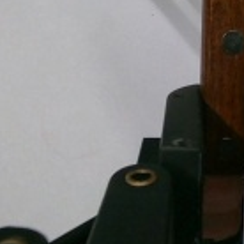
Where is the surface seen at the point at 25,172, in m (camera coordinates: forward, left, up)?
(0.191, 0.043, -0.023)

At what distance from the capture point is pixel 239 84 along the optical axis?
8.3 centimetres

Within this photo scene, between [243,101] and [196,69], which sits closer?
[243,101]

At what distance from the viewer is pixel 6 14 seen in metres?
0.228

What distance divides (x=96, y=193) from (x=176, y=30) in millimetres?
89

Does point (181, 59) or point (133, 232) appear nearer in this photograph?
point (133, 232)

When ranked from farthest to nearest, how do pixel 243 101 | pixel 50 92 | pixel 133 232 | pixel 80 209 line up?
pixel 50 92, pixel 80 209, pixel 243 101, pixel 133 232

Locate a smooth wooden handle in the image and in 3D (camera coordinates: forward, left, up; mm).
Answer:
(234,9), at (74, -23, 23)

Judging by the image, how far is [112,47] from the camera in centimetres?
20.2

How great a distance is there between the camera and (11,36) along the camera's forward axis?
22.1 cm

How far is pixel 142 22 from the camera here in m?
0.203

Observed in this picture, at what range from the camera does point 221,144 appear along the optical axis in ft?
0.288

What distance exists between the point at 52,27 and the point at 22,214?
0.098m

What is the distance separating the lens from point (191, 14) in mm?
196

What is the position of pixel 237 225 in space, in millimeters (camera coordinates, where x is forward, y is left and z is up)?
(93, -28, -25)

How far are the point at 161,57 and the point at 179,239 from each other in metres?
0.131

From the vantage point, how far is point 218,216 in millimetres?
92
